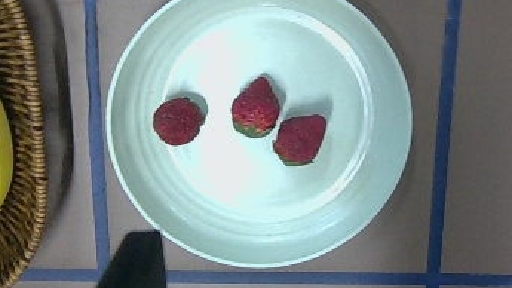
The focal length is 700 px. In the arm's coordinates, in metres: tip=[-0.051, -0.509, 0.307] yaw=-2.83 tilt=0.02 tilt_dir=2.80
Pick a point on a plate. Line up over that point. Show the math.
Plate: pixel (340, 39)
Going straight down, the gripper lands at: (342, 41)
Gap right in the picture ≈ -0.002 m
Gap up in the picture ≈ 0.001 m
Picture right, in the arm's axes = (cos(yaw), sin(yaw)) = (cos(-2.83), sin(-2.83)) = (-0.952, -0.307)
Picture up, in the arm's axes = (-sin(yaw), cos(yaw)) = (0.307, -0.952)
Move = gap right × picture right + gap up × picture up = -0.002 × (-0.952, -0.307) + 0.001 × (0.307, -0.952) = (0.002, 0.000) m
New position = tip + move = (-0.051, -0.509) + (0.002, 0.000) = (-0.049, -0.509) m
Distance to move = √(0.002² + 0.000²) = 0.002 m
Lined up before the move (within 0.02 m)? 0.002 < 0.02, so yes
